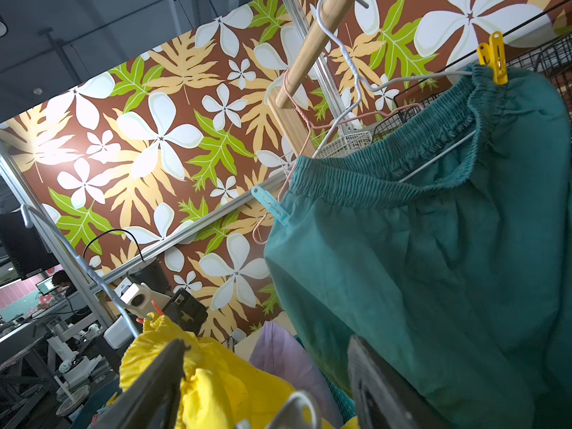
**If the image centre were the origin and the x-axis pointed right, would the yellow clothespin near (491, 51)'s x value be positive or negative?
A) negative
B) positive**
B

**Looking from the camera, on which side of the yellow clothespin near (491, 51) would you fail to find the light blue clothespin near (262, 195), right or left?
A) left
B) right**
B

